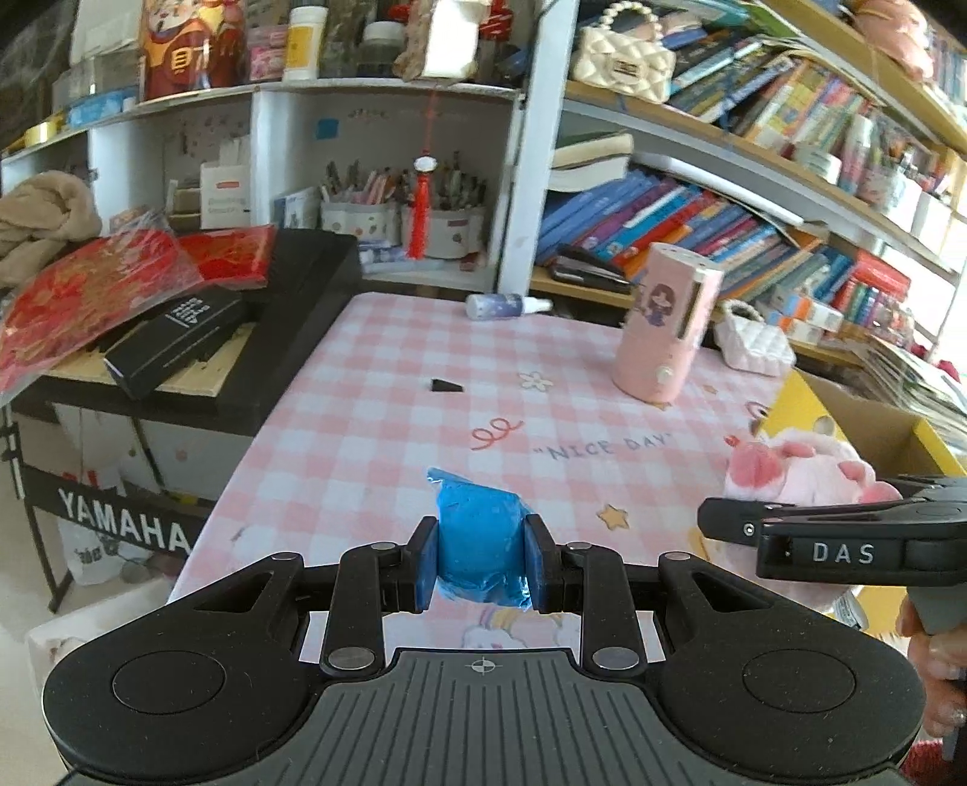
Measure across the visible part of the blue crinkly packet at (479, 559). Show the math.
True size ~ 3.5 cm
Edges: (478, 484), (480, 602)
Size in pixels = sqrt((480 - 478)**2 + (602 - 484)**2) = 118 px
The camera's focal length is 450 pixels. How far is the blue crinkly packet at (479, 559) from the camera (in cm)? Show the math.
Depth = focal length * true size / size in pixels = 450 * 3.5 / 118 = 13.3 cm
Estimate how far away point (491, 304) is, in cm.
57.5
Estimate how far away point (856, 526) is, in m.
0.11
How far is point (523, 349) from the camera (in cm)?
53.8
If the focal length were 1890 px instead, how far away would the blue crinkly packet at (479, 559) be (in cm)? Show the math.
Depth = focal length * true size / size in pixels = 1890 * 3.5 / 118 = 56.1 cm
